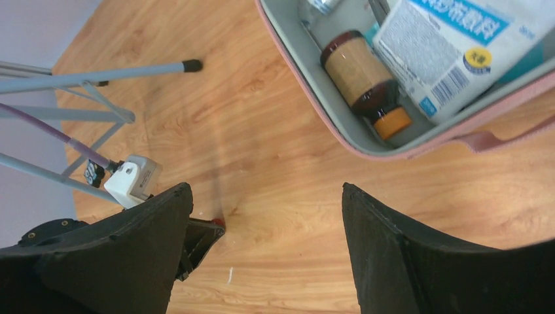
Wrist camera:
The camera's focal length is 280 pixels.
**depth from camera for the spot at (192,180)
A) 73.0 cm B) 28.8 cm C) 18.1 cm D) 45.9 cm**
D

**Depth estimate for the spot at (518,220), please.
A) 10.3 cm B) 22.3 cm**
B

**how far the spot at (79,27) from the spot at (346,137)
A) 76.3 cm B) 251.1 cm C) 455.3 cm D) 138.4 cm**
A

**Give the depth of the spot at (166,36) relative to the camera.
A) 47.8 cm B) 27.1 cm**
A

